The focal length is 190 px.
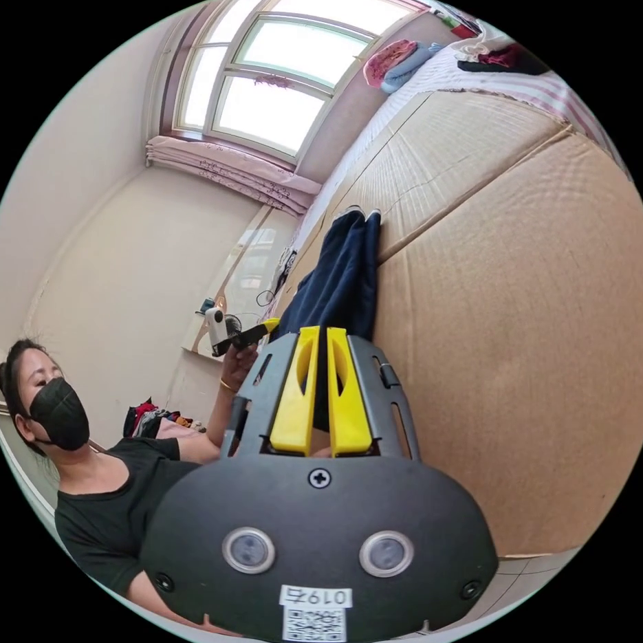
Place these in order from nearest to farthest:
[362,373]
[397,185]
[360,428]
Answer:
[360,428] → [362,373] → [397,185]

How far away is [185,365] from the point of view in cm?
156.2

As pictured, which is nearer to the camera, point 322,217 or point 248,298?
point 322,217

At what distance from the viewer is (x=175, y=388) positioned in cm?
145.2

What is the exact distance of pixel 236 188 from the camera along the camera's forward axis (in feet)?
7.588

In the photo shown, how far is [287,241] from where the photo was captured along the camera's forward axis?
7.949 ft

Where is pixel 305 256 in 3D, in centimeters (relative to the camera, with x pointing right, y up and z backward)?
(-7.9, 32.6, -94.4)

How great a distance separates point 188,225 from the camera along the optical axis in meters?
1.989

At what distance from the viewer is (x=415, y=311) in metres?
0.173

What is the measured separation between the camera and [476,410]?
3.63 inches

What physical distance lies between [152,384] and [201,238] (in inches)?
69.73

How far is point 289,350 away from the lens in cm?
9.7

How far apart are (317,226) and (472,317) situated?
1.020 m

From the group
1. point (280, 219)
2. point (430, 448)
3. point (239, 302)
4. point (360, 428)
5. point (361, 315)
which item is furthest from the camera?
point (280, 219)

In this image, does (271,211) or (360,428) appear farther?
(271,211)

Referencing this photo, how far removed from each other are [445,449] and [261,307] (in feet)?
6.250

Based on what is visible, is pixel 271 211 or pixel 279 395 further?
pixel 271 211

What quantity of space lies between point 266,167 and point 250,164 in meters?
0.239

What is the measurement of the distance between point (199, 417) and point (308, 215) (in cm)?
238.0

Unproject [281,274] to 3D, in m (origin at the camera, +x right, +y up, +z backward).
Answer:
(-0.321, 0.378, -1.515)

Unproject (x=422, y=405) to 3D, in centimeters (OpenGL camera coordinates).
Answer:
(8.0, -6.5, -13.1)

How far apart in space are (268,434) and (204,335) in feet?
6.279

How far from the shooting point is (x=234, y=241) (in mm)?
2191
